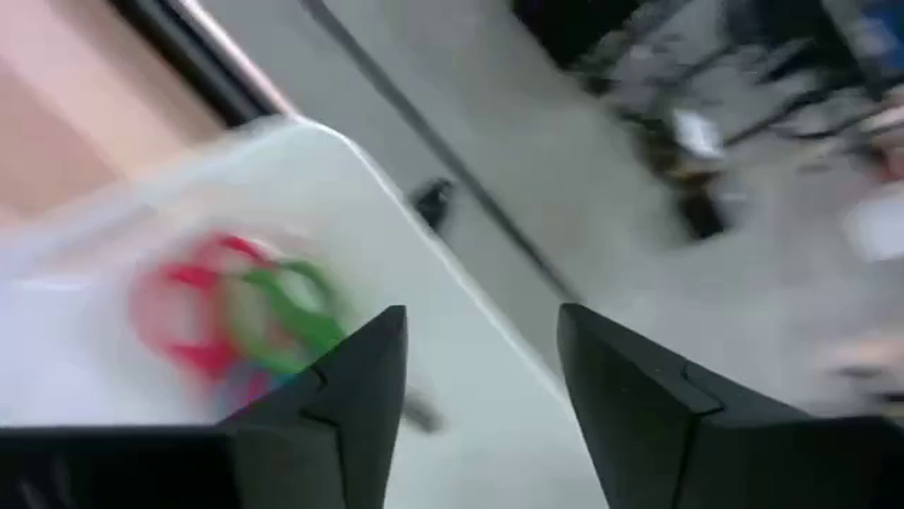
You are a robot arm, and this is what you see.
Does the ray from the fingers go within 40 mm of the green scissors?
A. Yes B. No
B
